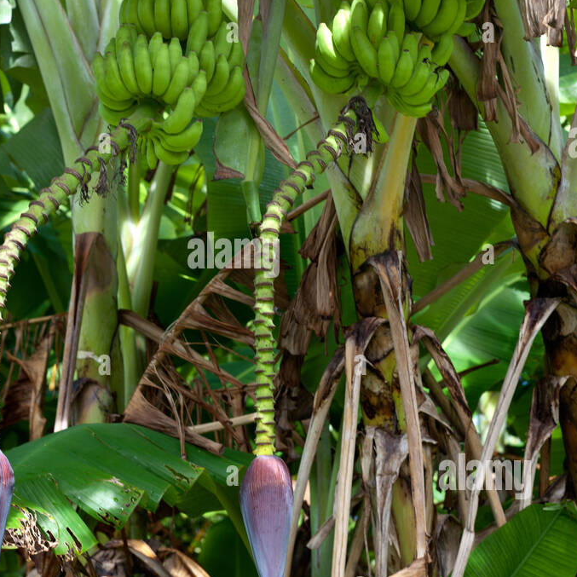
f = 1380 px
- Measure the banana fruit cluster seen at (170, 64) to the spot at pixel (268, 526), straight line. [m] Answer in a sentence.
- The actual distance between the banana fruit cluster seen at (170, 64) and the spot at pixel (268, 526) is close to 0.91 m.
- Estimate the camera's range to the green banana bunch seen at (390, 30). [m] Answer in a sentence.
- Looking through the camera, the green banana bunch seen at (390, 30) is about 2.52 m away.
- Range to the green stem seen at (268, 273), in m? Answer in a sentence.
- Seen from the camera, the green stem seen at (268, 273) lies at a depth of 1.97 m.
- Camera-to-banana fruit cluster seen at (170, 64) range, in m? Answer in a sentence.
- Measured from the camera, the banana fruit cluster seen at (170, 64) is 2.48 m away.
- What distance is the spot at pixel (268, 526) from the camera at, in m? Answer in a sentence.
- Seen from the camera, the spot at pixel (268, 526) lies at a depth of 2.01 m.
